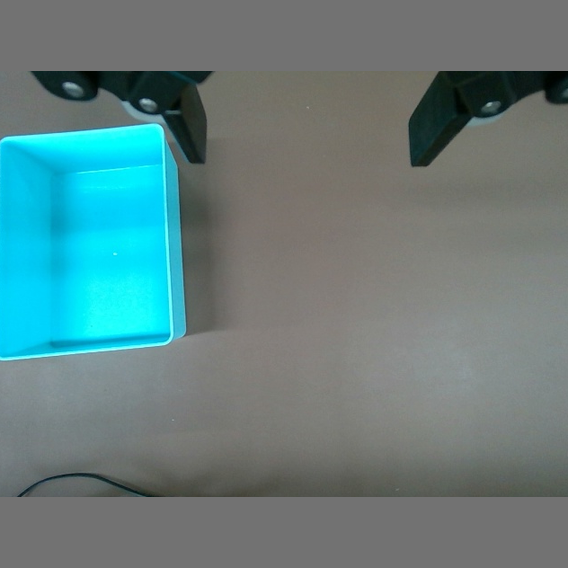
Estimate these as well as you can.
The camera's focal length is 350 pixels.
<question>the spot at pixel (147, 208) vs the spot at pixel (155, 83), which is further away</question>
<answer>spot at pixel (147, 208)</answer>
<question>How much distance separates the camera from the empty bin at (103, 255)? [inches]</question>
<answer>22.7</answer>
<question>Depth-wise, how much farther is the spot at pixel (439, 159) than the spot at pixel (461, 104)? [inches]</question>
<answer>19.3</answer>
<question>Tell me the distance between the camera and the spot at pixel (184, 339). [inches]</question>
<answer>22.1</answer>
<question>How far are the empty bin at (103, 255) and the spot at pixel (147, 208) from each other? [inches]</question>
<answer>4.2</answer>
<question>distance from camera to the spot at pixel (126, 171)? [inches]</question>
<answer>23.4</answer>
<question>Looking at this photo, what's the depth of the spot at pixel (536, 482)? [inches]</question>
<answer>21.3</answer>
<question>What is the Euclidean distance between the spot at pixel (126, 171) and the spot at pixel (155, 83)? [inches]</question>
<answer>22.4</answer>
